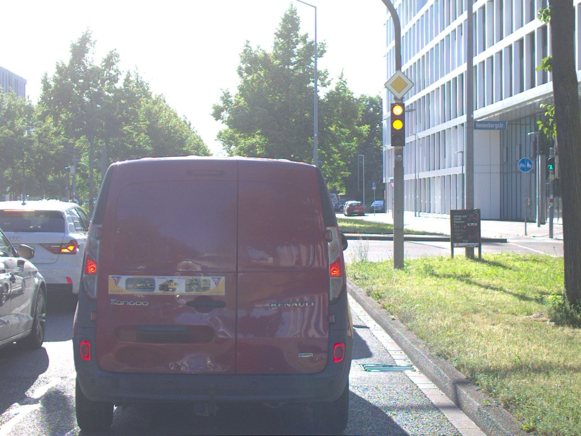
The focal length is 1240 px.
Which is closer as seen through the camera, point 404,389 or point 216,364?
point 216,364

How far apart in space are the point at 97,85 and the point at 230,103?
7428 millimetres

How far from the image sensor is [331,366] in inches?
297

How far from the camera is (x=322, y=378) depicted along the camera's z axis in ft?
24.8

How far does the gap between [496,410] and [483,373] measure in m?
1.34

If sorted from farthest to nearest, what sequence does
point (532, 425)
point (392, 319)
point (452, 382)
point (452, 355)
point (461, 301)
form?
point (461, 301), point (392, 319), point (452, 355), point (452, 382), point (532, 425)

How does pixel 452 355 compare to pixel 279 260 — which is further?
pixel 452 355

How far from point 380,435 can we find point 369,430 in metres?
0.23

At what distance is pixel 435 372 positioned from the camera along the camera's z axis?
11031 mm

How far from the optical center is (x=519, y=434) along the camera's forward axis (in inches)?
299

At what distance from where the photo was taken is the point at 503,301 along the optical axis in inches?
667

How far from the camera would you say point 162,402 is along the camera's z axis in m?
7.44

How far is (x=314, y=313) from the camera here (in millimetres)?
7522

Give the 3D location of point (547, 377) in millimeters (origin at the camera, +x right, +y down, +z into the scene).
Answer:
(2002, 1233, 9735)

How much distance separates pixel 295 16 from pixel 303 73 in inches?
150

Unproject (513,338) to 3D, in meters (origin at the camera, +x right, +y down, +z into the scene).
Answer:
(2.21, 1.19, 12.38)

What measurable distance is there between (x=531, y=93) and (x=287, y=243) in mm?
62130

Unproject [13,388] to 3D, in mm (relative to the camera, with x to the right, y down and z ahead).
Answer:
(-2191, 1345, 9818)

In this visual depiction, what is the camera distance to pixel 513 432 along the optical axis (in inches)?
305

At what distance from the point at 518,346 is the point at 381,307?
15.8 feet

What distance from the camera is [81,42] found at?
69075 millimetres

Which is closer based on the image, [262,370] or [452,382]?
[262,370]

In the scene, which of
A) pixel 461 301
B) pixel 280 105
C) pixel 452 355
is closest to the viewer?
pixel 452 355
